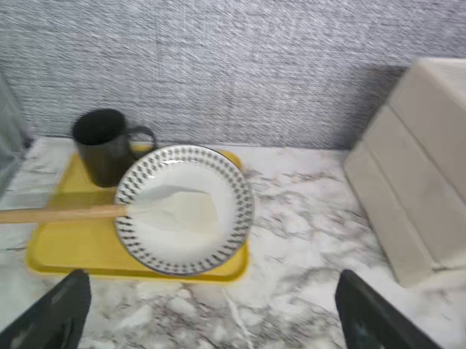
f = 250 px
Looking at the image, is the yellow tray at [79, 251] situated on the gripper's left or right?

Going by the photo, left.

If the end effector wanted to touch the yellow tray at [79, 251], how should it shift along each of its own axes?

Move the gripper 0.174 m left, 0.198 m down and 0.180 m forward.

